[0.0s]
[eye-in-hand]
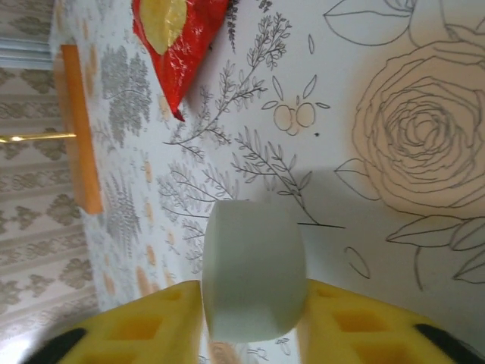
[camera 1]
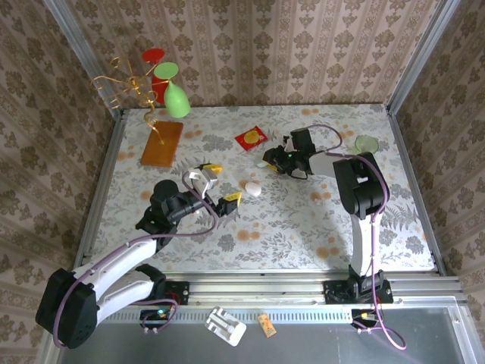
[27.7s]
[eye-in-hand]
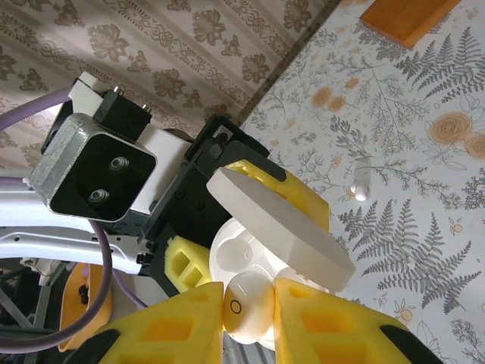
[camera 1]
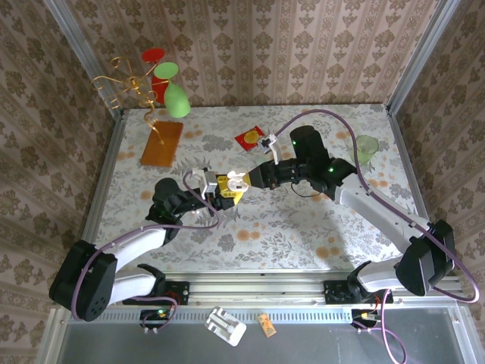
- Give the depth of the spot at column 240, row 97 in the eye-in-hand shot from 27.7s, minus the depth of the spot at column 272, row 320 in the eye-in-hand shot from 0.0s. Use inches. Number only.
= 24.7
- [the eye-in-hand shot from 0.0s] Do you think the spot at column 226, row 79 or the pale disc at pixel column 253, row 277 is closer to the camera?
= pale disc at pixel column 253, row 277
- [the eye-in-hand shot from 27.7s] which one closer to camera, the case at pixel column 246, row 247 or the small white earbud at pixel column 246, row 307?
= small white earbud
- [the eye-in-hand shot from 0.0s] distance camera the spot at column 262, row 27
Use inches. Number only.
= 4.2
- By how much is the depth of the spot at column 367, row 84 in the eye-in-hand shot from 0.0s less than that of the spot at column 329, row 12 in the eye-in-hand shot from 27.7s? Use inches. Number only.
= 22.7
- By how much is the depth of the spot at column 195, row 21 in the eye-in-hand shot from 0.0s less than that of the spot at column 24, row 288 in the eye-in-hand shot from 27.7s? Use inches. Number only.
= 116.6
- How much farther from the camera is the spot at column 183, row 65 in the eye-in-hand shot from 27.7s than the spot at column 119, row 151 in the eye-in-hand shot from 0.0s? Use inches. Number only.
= 13.1
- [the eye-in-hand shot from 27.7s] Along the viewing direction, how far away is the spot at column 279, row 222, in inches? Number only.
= 3.1
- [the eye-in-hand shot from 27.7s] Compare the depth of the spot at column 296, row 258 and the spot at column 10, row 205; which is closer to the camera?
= spot at column 296, row 258
